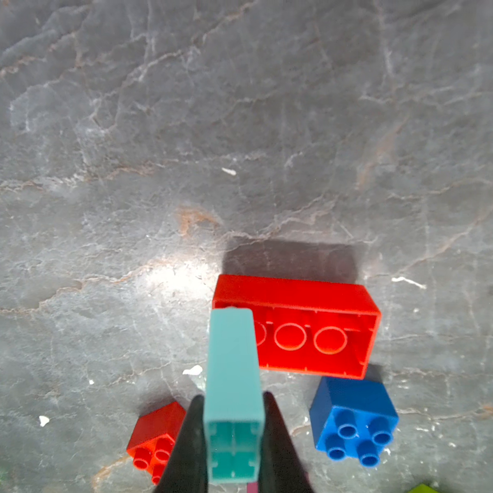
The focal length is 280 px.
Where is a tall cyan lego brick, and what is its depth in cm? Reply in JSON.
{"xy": [233, 396], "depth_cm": 7.5}
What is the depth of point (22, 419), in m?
0.19
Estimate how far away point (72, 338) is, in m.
0.15
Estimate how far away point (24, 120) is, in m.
0.11
